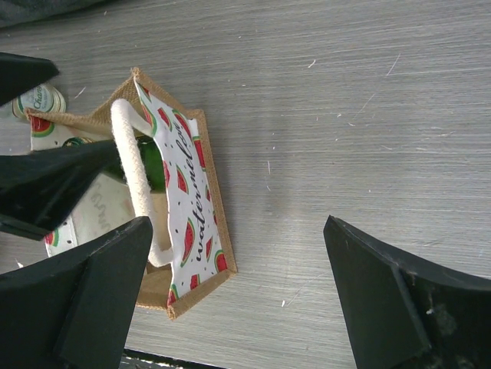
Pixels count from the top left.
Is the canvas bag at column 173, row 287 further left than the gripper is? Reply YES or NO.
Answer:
YES
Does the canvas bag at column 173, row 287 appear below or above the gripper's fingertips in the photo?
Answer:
below
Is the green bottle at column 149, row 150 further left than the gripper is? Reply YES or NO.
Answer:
YES
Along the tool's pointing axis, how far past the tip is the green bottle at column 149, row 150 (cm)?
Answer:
13.5 cm
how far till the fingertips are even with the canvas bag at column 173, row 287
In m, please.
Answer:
0.014 m
